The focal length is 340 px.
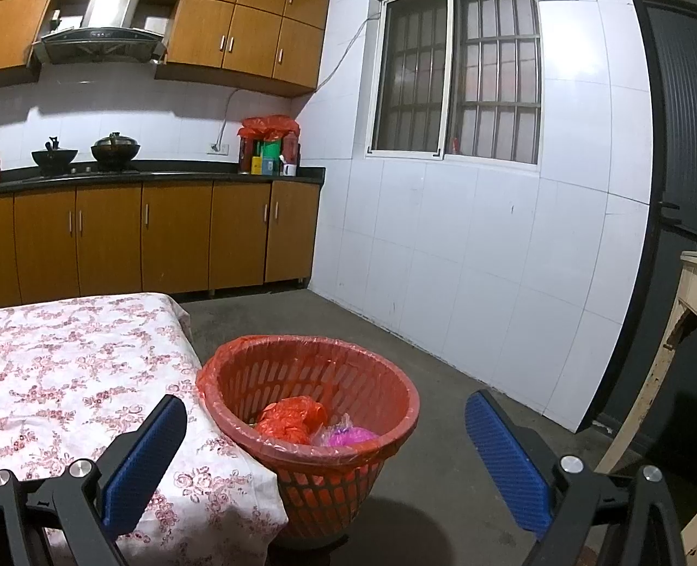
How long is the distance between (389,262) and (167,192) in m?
1.274

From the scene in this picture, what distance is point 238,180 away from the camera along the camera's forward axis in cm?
184.3

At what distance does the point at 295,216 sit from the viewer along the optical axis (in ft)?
7.082

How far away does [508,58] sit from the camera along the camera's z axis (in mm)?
1325

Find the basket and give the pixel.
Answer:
(381, 375)

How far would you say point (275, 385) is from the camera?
530 mm

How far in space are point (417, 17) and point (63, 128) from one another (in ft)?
7.925

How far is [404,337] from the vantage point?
70.20 inches

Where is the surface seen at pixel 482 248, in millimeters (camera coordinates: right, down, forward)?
(589, -156, 1396)

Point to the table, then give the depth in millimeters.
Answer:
[44, 358], 324 millimeters

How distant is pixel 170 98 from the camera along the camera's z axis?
184.3 centimetres

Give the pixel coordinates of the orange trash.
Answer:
(292, 418)

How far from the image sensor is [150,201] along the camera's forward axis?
5.037 feet

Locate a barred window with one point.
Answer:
(458, 65)

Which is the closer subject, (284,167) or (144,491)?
(144,491)

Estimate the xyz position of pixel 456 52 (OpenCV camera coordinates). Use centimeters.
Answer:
(62.2, -129.1, 148.5)

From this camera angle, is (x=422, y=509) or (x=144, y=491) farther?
(x=422, y=509)

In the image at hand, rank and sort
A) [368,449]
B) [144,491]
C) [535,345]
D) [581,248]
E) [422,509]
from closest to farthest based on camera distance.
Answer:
[144,491], [368,449], [422,509], [581,248], [535,345]

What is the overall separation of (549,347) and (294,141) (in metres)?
2.116

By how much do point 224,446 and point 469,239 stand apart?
138.6cm

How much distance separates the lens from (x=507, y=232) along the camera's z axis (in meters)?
1.297
